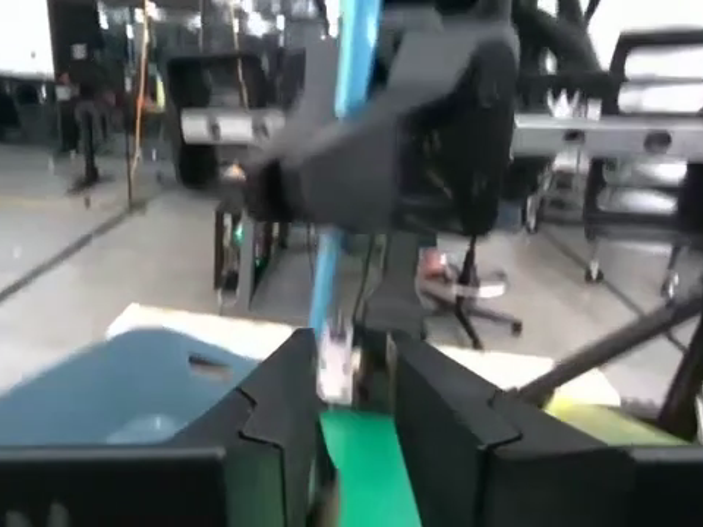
Counting only the direction the gripper points, the light blue handle at pixel <356, 63> is ahead of the jaw tips by 38 millimetres.
To be aimed dead at the light blue handle at pixel <356, 63>, I should move in my camera view up.
